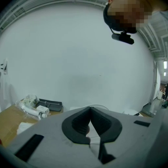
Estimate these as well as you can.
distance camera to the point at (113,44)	48 centimetres
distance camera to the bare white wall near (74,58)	45 centimetres
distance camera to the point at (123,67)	54 centimetres
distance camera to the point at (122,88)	58 centimetres
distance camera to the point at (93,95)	53 centimetres
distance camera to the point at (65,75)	47 centimetres
